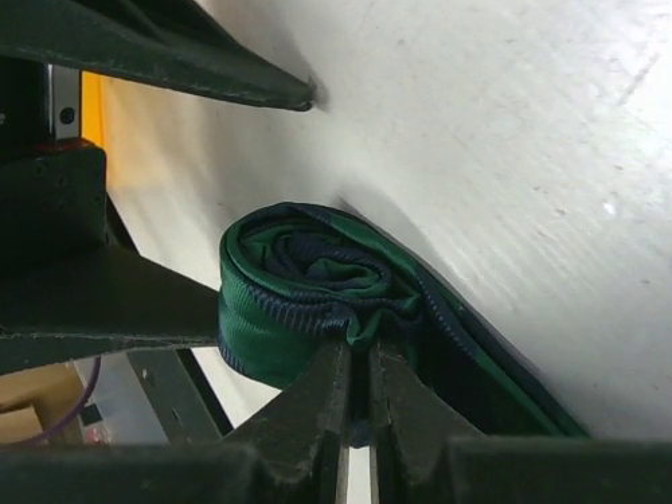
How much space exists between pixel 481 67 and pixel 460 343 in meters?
0.060

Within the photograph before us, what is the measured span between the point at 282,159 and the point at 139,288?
66 mm

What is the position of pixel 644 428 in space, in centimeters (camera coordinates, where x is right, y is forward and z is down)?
(5.8, 10.4, 3.3)

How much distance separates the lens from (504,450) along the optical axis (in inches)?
1.29

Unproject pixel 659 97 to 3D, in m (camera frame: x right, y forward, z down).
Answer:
(0.049, 0.087, -0.024)

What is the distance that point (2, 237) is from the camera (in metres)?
0.190

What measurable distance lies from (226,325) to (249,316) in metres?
0.011

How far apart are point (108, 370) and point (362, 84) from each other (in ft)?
1.730

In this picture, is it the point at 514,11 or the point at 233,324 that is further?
the point at 233,324

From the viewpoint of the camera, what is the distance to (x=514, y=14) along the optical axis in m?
0.105

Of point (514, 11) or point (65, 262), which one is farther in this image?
point (65, 262)

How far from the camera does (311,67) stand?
16.3 cm

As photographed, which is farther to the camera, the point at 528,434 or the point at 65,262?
the point at 65,262

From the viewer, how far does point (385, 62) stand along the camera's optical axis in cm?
13.7

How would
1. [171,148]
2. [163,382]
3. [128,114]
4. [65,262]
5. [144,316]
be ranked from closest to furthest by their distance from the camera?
[144,316] < [65,262] < [171,148] < [128,114] < [163,382]

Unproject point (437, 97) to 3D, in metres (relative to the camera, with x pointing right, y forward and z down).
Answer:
(0.022, 0.126, -0.033)

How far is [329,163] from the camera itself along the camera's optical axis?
16.9 cm

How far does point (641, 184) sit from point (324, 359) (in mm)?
69

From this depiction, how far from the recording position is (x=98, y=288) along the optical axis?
7.74 inches

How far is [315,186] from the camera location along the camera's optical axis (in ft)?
0.587

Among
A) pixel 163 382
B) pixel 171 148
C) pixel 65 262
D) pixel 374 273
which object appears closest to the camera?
pixel 374 273

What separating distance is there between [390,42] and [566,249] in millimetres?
62

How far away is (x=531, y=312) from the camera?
0.120 metres
